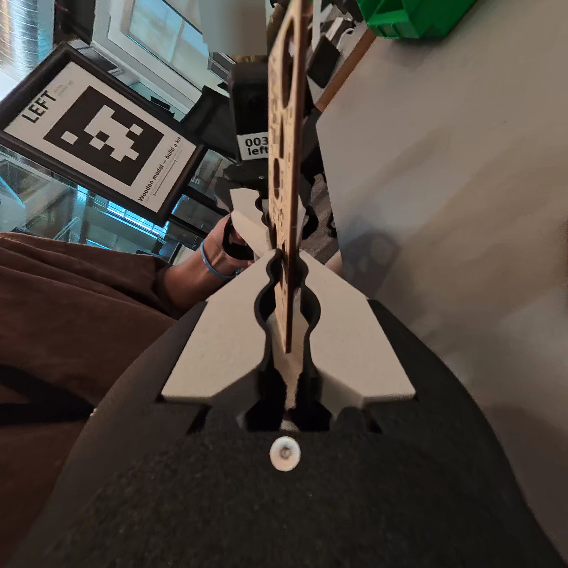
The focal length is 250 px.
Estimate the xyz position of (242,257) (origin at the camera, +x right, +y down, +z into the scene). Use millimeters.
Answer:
(-40, -27, 253)

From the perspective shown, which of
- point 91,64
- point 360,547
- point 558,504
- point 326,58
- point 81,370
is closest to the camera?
point 360,547

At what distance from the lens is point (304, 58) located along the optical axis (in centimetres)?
8.8

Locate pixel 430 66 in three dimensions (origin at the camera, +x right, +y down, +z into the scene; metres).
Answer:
(0.174, -0.259, 0.291)

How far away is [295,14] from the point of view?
85 millimetres

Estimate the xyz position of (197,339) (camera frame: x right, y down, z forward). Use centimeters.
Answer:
(-2.7, 1.7, 8.1)

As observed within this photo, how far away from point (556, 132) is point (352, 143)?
27.7cm

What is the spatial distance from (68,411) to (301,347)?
0.23 m

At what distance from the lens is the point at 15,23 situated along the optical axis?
2326 millimetres

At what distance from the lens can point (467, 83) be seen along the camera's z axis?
0.742ft

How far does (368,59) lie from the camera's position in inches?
19.51

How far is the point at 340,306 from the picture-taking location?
0.09 metres

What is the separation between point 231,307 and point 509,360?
0.13m

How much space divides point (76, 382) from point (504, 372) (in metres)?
0.35

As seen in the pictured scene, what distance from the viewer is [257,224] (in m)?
0.19

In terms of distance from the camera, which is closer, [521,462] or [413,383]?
[413,383]

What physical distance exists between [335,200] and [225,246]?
182 millimetres

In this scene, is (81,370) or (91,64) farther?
(91,64)

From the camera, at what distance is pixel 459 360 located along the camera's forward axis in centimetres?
14.0

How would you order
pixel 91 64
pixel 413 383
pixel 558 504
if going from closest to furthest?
pixel 413 383
pixel 558 504
pixel 91 64

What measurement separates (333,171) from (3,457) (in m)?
0.47

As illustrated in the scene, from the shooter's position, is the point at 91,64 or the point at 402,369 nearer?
the point at 402,369

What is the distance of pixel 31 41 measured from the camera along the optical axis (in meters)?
2.49
